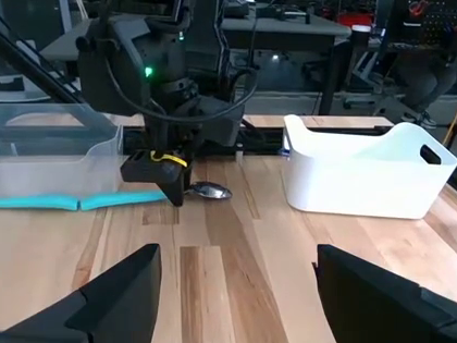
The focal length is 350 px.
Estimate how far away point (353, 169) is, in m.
0.41
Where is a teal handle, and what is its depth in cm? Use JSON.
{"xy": [34, 201], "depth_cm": 42.0}
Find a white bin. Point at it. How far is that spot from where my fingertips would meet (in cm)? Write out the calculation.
Where the fingertips would meet: at (243, 255), depth: about 10.9 cm
White bin: at (356, 174), depth: about 41.0 cm
Forward = object depth - fingertip depth = 41.0 - 10.9 = 30.1 cm
Right of the fingertips: about 16.1 cm
Down from the fingertips: about -4.2 cm
Straight-line distance = sqrt(forward^2 + right^2 + down^2) = sqrt(30.1^2 + 16.1^2 + (-4.2)^2) = 34.4 cm
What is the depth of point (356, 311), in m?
0.08
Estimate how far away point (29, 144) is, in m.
0.52
